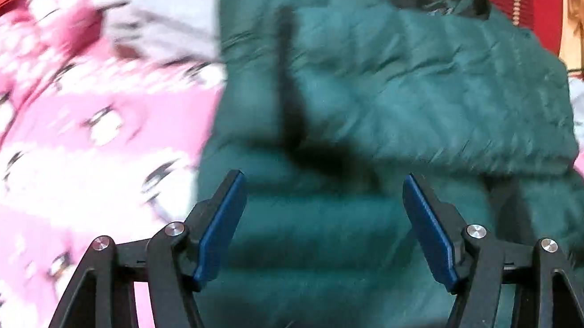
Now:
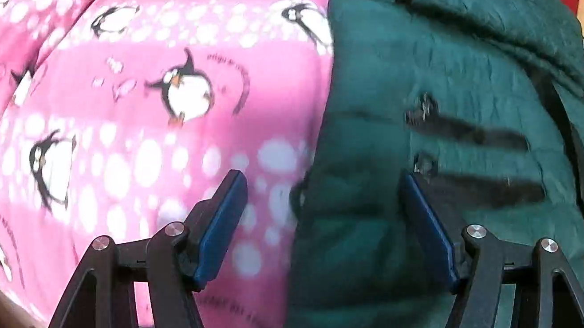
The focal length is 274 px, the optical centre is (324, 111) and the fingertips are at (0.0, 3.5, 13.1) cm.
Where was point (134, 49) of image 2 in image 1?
[31, 222]
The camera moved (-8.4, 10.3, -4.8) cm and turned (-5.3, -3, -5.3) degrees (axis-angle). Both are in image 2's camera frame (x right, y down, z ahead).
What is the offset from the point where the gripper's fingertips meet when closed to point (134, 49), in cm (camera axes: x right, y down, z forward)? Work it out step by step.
In image 1: (31, 222)
Lens distortion: too large to triangulate
Depth by eye ≈ 16.9 cm
Right of the camera ≈ -14.4 cm
Down from the camera ≈ -4.7 cm
Offset = (right, down, depth) - fingertips = (-14.4, -4.7, 16.9) - (0.0, 3.5, 13.1) = (-14.4, -8.2, 3.8) cm
Between the fingers? no
